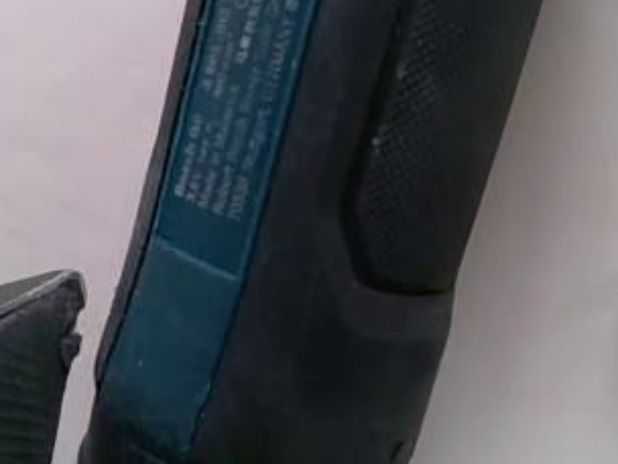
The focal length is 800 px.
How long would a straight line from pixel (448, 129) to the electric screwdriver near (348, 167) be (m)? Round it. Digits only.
0.01
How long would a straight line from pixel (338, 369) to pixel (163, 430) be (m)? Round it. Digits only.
0.02
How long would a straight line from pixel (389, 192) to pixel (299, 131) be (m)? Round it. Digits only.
0.01
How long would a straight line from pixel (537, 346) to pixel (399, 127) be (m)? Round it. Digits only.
0.04
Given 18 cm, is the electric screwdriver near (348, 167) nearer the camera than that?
yes
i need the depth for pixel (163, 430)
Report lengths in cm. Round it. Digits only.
9
